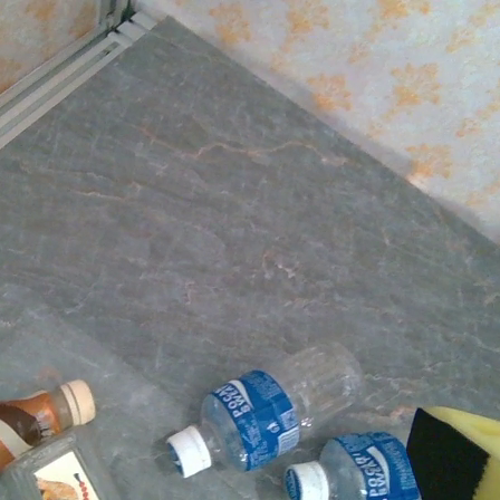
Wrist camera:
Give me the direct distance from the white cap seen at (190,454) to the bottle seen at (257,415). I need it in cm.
5.4
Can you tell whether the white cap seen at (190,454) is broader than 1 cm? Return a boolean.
True
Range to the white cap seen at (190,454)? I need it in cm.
30.4
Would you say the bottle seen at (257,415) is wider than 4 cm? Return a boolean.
True
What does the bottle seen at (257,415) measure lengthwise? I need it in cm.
16.1
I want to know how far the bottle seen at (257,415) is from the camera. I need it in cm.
30.9
